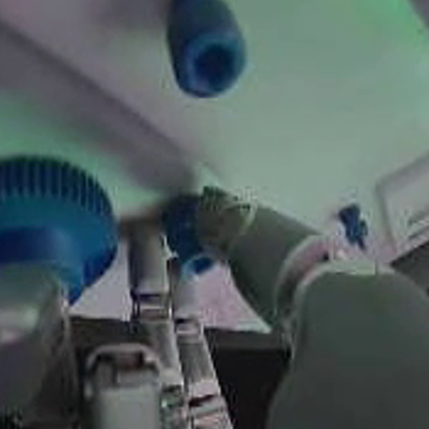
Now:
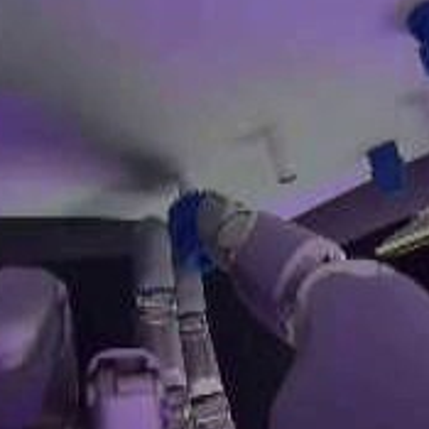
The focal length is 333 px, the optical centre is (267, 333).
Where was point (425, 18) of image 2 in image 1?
[346, 215]
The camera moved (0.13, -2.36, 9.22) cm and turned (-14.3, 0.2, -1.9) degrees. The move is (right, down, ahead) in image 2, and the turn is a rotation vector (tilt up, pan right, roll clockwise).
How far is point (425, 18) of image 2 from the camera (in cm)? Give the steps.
Match in image 1: (346, 215)
Lens distortion: too large to triangulate
Estimated depth ≈ 7.5 cm
